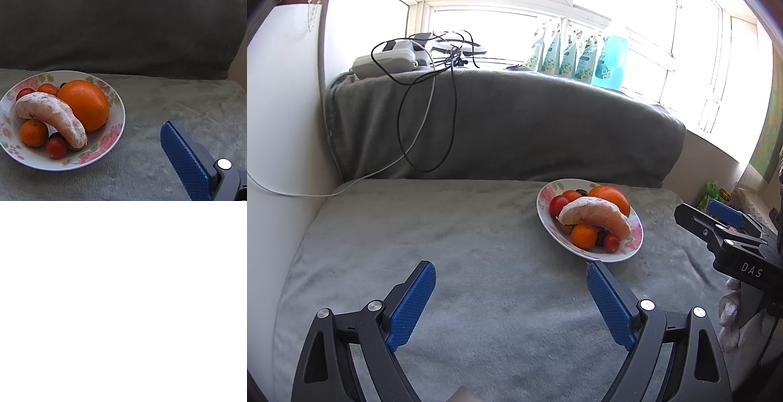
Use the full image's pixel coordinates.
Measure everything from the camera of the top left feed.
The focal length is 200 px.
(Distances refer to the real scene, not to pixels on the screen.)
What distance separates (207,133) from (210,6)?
21.7 centimetres

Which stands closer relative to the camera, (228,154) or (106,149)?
(106,149)

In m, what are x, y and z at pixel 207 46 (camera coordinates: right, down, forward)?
(0.175, -0.098, 0.370)

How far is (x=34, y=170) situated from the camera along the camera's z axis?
0.224 metres

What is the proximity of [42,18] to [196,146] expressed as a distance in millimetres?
326

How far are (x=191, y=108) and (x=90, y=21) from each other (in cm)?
23.2

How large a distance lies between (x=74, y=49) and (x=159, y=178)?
0.269 meters

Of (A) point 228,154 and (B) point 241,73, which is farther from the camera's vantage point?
(B) point 241,73

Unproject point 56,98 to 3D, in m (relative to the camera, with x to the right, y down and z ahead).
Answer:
(-0.080, -0.001, 0.231)

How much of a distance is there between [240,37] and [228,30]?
35 millimetres

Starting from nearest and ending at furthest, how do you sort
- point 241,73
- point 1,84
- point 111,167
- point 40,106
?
point 40,106 → point 111,167 → point 1,84 → point 241,73

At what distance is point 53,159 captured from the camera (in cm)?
22.2

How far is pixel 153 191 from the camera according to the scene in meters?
0.229

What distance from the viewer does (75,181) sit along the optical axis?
22.5cm

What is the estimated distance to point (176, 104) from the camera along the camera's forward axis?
13.36 inches

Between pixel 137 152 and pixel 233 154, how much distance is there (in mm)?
155

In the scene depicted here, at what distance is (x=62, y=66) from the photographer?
38.3 cm

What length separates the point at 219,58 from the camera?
390 millimetres

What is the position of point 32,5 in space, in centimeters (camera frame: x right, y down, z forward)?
(-15.3, -16.2, 29.2)

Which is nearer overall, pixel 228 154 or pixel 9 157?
pixel 9 157

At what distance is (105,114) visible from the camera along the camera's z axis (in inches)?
9.97

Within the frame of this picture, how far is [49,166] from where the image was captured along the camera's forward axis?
0.205 meters

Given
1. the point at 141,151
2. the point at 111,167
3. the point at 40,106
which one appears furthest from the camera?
the point at 141,151
